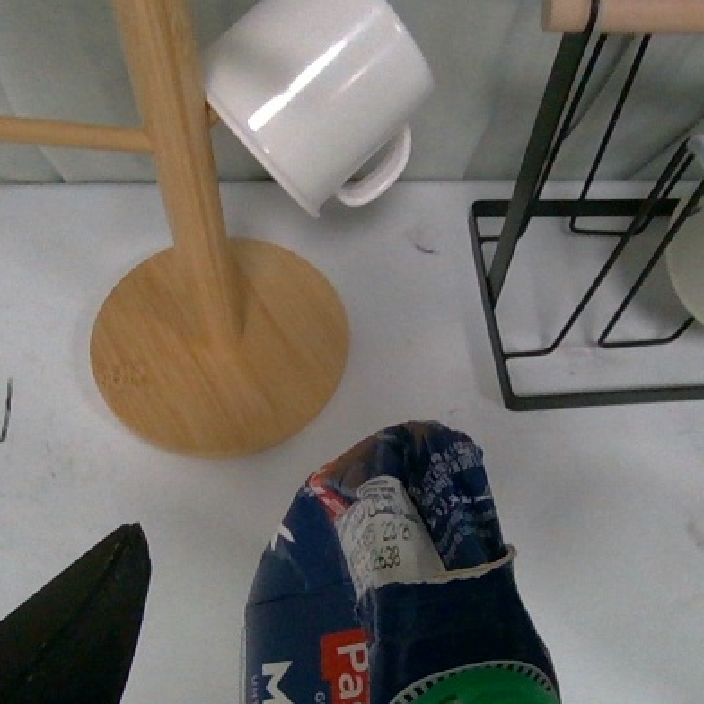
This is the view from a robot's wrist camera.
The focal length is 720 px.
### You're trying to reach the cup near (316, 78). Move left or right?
left

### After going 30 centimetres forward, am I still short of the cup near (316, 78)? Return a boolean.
false

